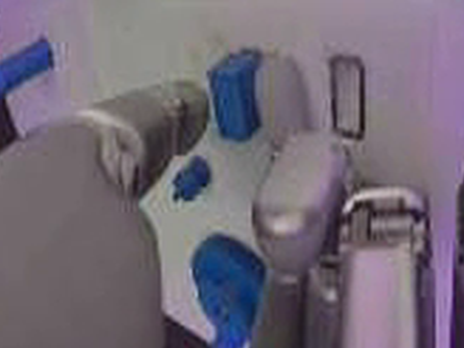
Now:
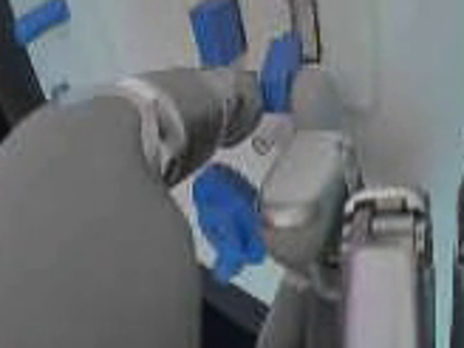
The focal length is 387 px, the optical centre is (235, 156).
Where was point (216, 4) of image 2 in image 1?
[239, 64]
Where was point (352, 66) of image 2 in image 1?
[399, 142]
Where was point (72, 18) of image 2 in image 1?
[57, 67]
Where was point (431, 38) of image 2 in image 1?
out of view
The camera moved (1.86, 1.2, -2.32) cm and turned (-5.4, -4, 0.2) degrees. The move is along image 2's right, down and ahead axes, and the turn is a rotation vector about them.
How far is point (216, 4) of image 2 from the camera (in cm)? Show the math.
Match in image 1: (239, 64)
Lens distortion: too large to triangulate
Depth: about 14.9 cm
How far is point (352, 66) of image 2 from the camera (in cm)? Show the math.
Match in image 1: (399, 142)
Lens distortion: too large to triangulate
Depth: about 13.9 cm
